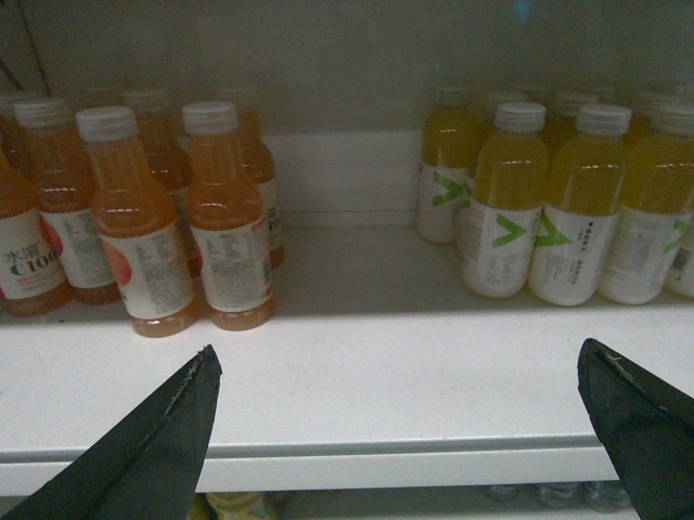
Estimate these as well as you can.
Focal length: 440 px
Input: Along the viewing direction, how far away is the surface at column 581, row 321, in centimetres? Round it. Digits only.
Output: 42
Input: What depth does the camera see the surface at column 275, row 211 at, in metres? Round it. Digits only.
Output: 0.48
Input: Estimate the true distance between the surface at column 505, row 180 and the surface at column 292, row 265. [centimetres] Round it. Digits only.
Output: 25
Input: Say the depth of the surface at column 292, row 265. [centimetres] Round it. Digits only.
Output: 51
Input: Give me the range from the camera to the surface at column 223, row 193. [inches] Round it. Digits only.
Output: 14
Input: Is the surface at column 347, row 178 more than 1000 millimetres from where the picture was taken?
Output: No.
